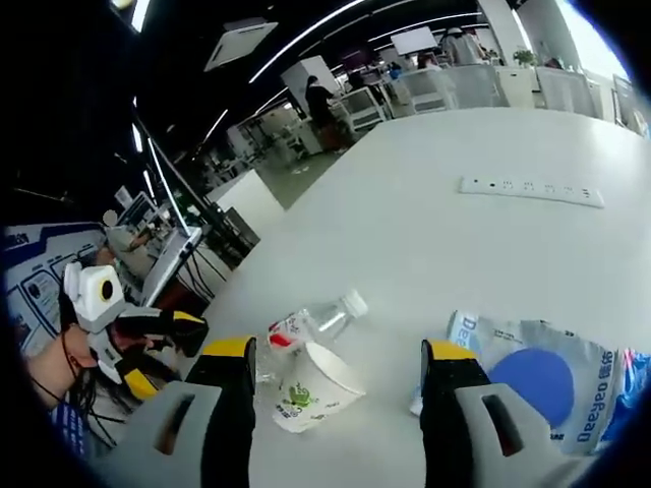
**Question:** Estimate the depth separation of the surface at <261, 227> relative to the surface at <381, 316>. Tell me briefly.
**Answer:** Roughly 1692 millimeters farther from the camera.

**Question:** Estimate how far from the lens the surface at <451, 221> is. Answer in a sentence.
**Answer:** Its depth is about 290 millimeters.

**Question:** At what distance from the camera does the surface at <260, 124> appear? Tell me briefly.
**Answer:** 4483 millimeters, roughly.

**Question:** Let me know the depth of the surface at <238, 202>. Tell me briefly.
**Answer:** 1731 millimeters or so.

